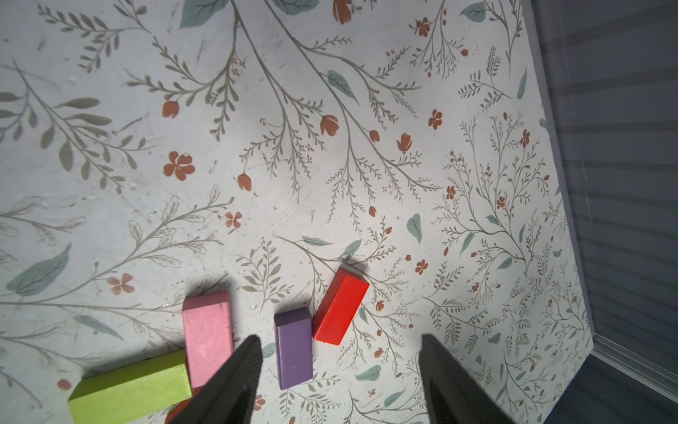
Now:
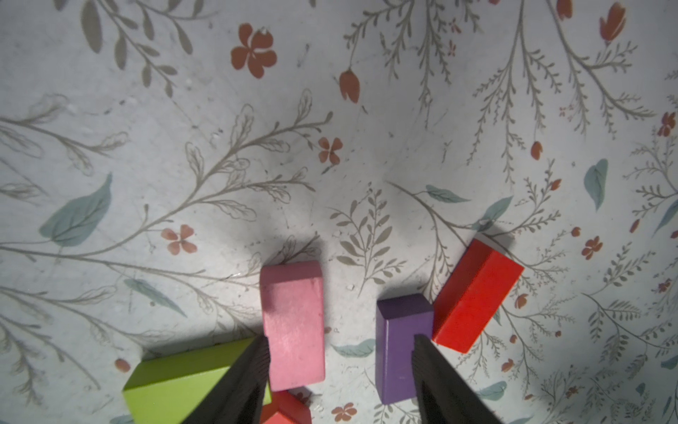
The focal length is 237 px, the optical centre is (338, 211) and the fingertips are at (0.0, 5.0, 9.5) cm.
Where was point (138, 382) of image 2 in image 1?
[81, 393]
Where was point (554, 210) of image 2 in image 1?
[391, 245]
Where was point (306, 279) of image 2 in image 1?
[216, 304]
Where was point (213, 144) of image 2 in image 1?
[149, 220]
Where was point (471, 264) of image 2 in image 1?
[336, 284]
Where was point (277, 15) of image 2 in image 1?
[195, 146]
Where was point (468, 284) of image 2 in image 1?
[333, 298]
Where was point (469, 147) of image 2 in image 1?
[328, 212]
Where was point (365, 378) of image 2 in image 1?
[270, 374]
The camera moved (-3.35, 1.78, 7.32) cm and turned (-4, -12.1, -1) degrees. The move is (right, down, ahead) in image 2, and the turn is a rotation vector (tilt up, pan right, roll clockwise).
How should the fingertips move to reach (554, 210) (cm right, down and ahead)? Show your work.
Same point in image 1: (391, 245)
Lens distortion: small
Without the rotation = (391, 245) rotated by (4, 12.1, 1) degrees = (446, 231)
Shift in x = 446 − 554 = -108 px
Pixels from centre = 446 − 338 = 108 px
Depth = (focal length × move right − pixels from centre × move ahead) / shift = (237 × (-3.35) − 108 × 7.32) / (-108) = (-793.95 − 790.56) / (-108) = -1584.51 / (-108) = 14.7 cm
Right of the camera = (x − centre x) × depth / focal length = (554 − 338) × 14.7 / 237 = 13.4 cm
Down from the camera = (y − centre y) × depth / focal length = (210 − 211) × 14.7 / 237 = -0.1 cm
From the fingertips = (right, down, depth) − fingertips = (13.4, -0.1, 14.7) − (0.0, 5.0, 9.5) = (13.4, -5.1, 5.2) cm
Between the fingers? no
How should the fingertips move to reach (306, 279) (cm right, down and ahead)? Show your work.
Same point in image 1: (216, 304)
Lens distortion: small
Without the rotation = (216, 304) rotated by (4, 12.1, 1) degrees = (275, 277)
Shift in x = 275 − 306 = -31 px
Pixels from centre = 275 − 338 = -63 px
Depth = (focal length × move right − pixels from centre × move ahead) / shift = (237 × (-3.35) − (-63) × 7.32) / (-31) = (-793.95 − (-461.16)) / (-31) = -332.79 / (-31) = 10.7 cm
Right of the camera ≈ -1.5 cm
Down from the camera ≈ 2.9 cm
From the fingertips = (right, down, depth) − fingertips = (-1.5, 2.9, 10.7) − (0.0, 5.0, 9.5) = (-1.5, -2.1, 1.2) cm
Between the fingers? no
